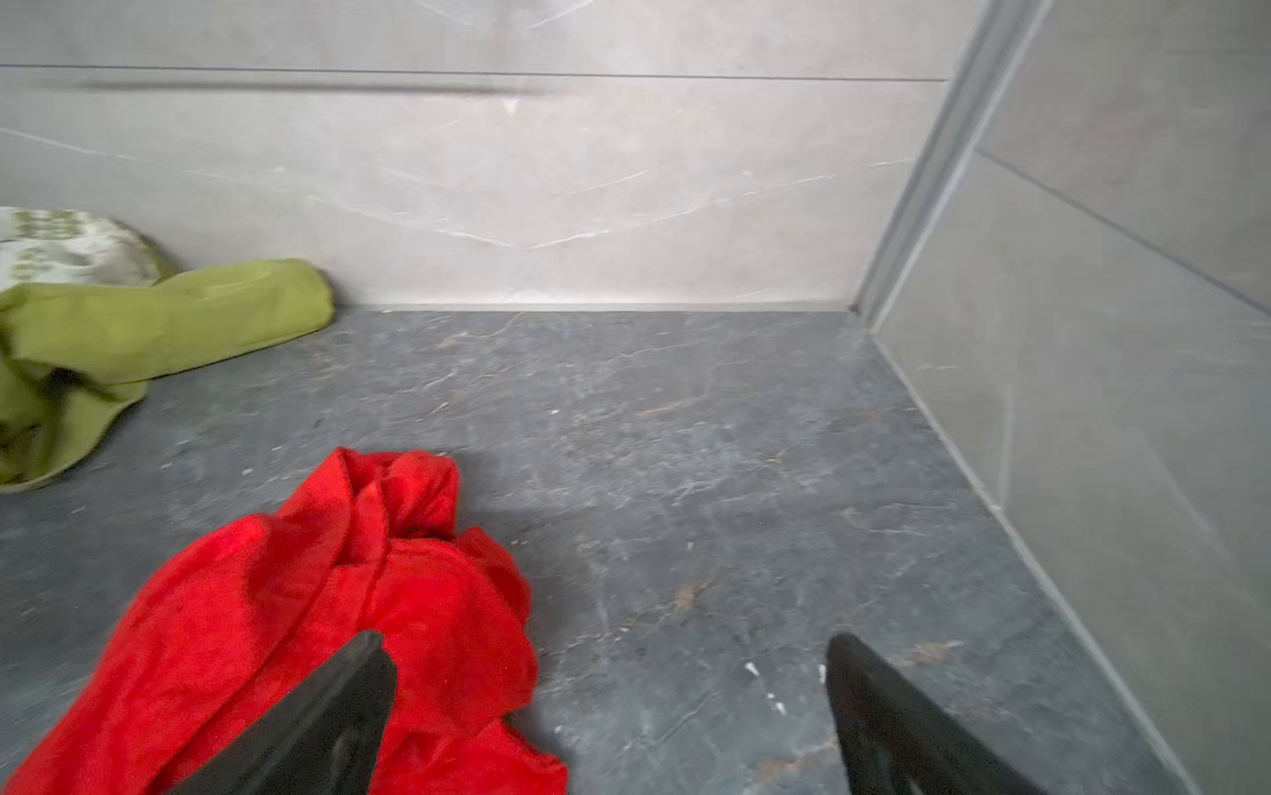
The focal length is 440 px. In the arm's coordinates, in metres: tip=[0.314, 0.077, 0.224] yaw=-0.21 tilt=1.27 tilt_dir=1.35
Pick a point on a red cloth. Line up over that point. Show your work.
Red cloth: pixel (359, 558)
Going straight down, the gripper lands: below the image
Gap right in the image ~ -0.122 m
Gap up in the image ~ 0.079 m
Image right, in the arm's axes = (cos(yaw), sin(yaw)) = (cos(-0.21), sin(-0.21)) = (0.978, -0.208)
Image up, in the arm's axes = (-sin(yaw), cos(yaw)) = (0.208, 0.978)
Move = gap right * image right + gap up * image up = -0.122 * (0.978, -0.208) + 0.079 * (0.208, 0.978) = (-0.103, 0.103) m
Goal = tip + move = (0.314, 0.077) + (-0.103, 0.103) = (0.211, 0.180) m
Distance to move = sqrt((-0.103)**2 + 0.103**2) = 0.146 m
Lined up to begin with (within 0.02 m)? 0.146 >= 0.02, so no
